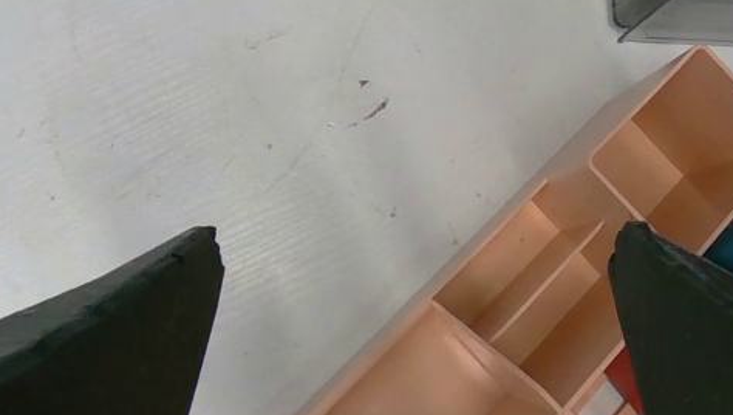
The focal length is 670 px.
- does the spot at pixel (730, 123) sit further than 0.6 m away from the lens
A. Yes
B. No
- B
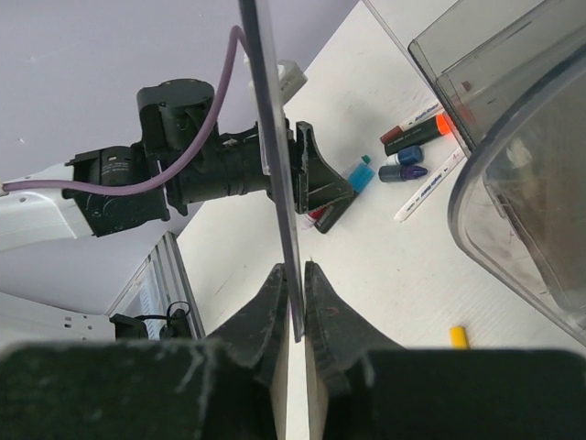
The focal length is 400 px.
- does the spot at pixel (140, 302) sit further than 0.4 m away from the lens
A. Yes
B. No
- A
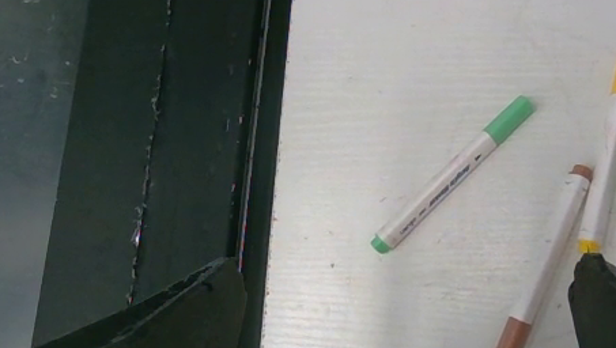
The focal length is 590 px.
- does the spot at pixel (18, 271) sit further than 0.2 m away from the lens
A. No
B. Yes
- B
